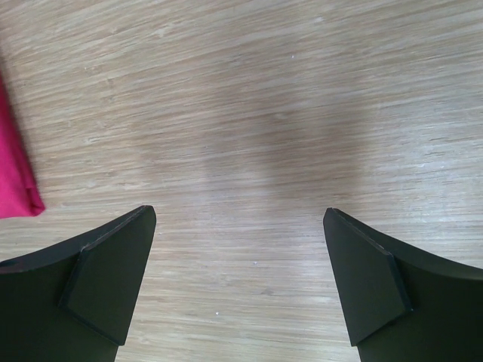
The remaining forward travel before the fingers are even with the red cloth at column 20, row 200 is 6.9 centimetres.
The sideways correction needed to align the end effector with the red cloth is 19.3 centimetres to the left.
